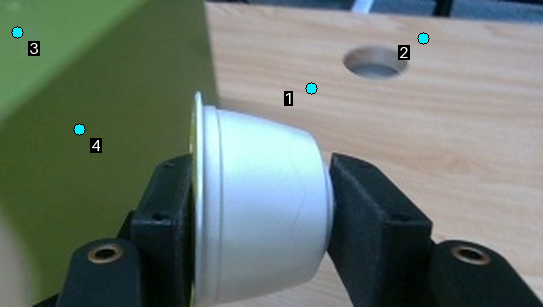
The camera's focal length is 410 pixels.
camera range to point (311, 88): 12.6 in.
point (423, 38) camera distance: 14.4 in.
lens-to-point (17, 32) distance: 5.6 in.
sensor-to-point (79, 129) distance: 5.1 in.
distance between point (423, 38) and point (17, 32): 12.6 in.
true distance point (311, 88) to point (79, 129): 8.6 in.
